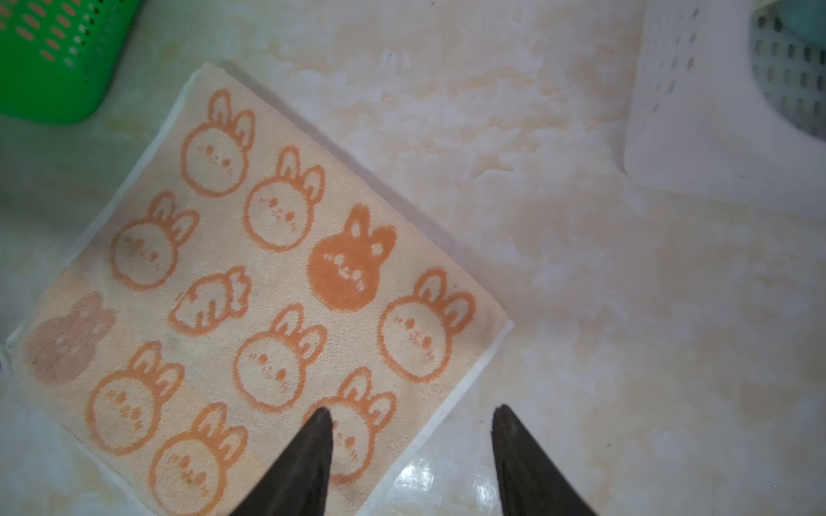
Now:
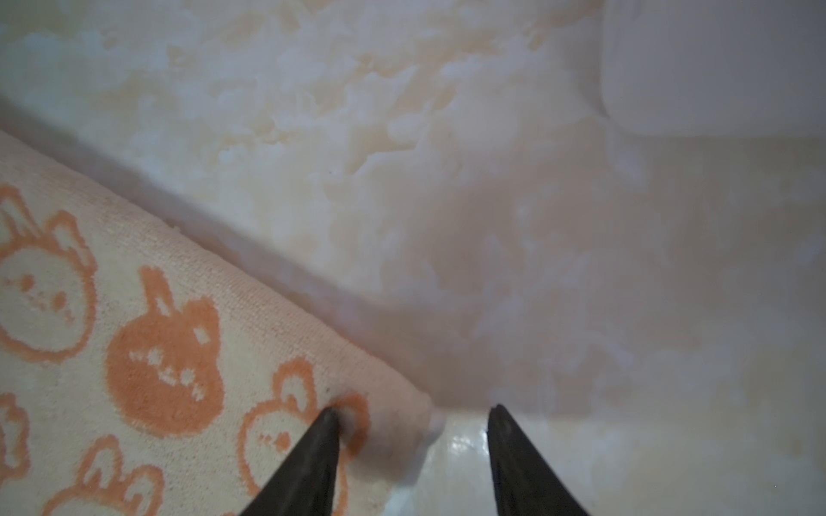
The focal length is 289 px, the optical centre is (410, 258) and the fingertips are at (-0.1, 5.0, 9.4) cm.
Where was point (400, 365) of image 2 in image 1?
[489, 290]
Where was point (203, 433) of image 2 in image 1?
[358, 312]
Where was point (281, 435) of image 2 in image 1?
[409, 319]
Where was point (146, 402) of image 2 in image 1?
[327, 286]
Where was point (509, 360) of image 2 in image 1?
[553, 303]
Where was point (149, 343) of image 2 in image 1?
[338, 250]
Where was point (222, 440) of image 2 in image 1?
[369, 318]
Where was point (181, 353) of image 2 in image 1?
[357, 260]
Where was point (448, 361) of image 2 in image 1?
[515, 297]
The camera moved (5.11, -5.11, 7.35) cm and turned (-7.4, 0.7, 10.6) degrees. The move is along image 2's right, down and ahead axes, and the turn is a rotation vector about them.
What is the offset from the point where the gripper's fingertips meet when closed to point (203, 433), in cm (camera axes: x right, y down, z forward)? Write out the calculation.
Match in image 1: (358, 312)
Lens distortion: small
Corrected for the turn = (358, 312) rotated by (7.4, -0.7, -10.6) degrees = (363, 283)
Disparity in x = 363 - 203 = 160 px
Pixels from centre = 363 - 410 = -47 px
Depth = (focal length × move right - pixels from centre × move ahead) / disparity = (289 × 5.11 - (-47) × 7.35) / 160 = (1476.79 - (-345.45)) / 160 = 1822.24 / 160 = 11.4 cm
Right of the camera ≈ -8.2 cm
Down from the camera ≈ 6.5 cm
Offset = (right, down, depth) - fingertips = (-8.2, 6.5, 11.4) - (-0.1, 5.0, 9.4) = (-8.1, 1.5, 2.0) cm
Between the fingers? no
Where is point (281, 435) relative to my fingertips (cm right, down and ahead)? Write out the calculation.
Match in image 1: (409, 319)
Lens distortion: small
Corrected for the turn = (409, 319) rotated by (7.4, -0.7, -10.6) degrees = (413, 281)
Disparity in y = 281 - 435 = -154 px
Pixels from centre = 281 - 258 = 23 px
Depth = (focal length × move down - pixels from centre × move ahead) / disparity = (289 × (-5.11) - 23 × 7.35) / (-154) = (-1476.79 - 169.05) / (-154) = -1645.84 / (-154) = 10.7 cm
Right of the camera ≈ -4.8 cm
Down from the camera ≈ 6.2 cm
Offset = (right, down, depth) - fingertips = (-4.8, 6.2, 10.7) - (-0.1, 5.0, 9.4) = (-4.7, 1.2, 1.3) cm
Between the fingers? maybe
